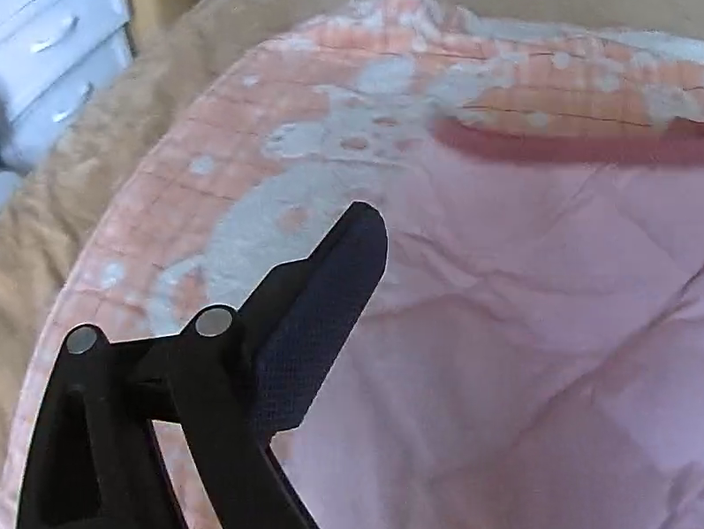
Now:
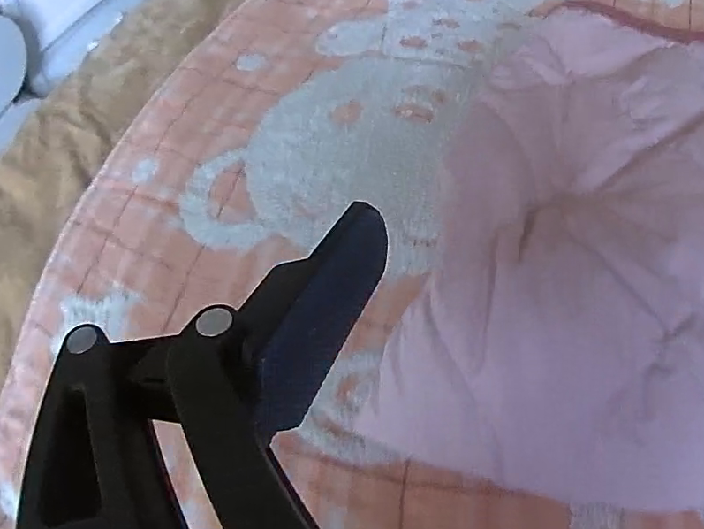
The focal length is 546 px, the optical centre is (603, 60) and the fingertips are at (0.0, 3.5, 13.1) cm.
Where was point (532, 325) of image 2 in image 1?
[487, 422]
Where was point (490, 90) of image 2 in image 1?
[427, 193]
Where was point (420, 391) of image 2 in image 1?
[376, 470]
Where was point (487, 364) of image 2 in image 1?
[443, 454]
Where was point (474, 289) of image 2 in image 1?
[428, 390]
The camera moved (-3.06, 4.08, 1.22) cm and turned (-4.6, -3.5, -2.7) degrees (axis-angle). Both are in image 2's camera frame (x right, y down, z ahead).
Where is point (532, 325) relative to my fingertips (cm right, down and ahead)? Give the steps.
Match in image 1: (487, 422)
Lens distortion: too large to triangulate
Estimated depth ≈ 17.6 cm
Right of the camera ≈ -2.5 cm
Down from the camera ≈ 9.4 cm
From the fingertips = (right, down, depth) − fingertips = (-2.5, 9.4, 17.6) − (0.0, 3.5, 13.1) = (-2.5, 5.9, 4.5) cm
Would closing now pinch that exact spot? no
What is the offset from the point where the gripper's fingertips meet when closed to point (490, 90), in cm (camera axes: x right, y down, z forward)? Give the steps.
Match in image 1: (427, 193)
Lens distortion: too large to triangulate
Estimated depth ≈ 28.6 cm
Right of the camera = (x − centre x) × depth / focal length = (490 − 603) × 28.6 / 546 = -5.9 cm
Down from the camera = (y − centre y) × depth / focal length = (90 − 60) × 28.6 / 546 = 1.6 cm
From the fingertips = (right, down, depth) − fingertips = (-5.9, 1.6, 28.6) − (0.0, 3.5, 13.1) = (-5.9, -1.9, 15.5) cm
Would closing now pinch that exact spot? no
